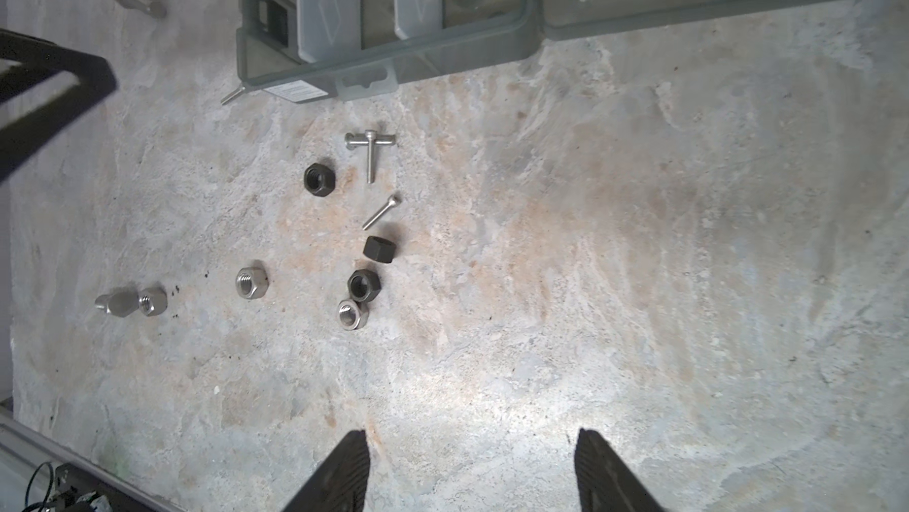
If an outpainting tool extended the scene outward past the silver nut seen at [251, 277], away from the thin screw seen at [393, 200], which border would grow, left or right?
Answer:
left
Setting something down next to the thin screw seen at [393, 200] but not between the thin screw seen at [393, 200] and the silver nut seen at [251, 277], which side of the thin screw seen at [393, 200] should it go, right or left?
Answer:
right
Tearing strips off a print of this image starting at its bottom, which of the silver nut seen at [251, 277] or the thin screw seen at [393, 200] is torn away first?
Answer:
the silver nut
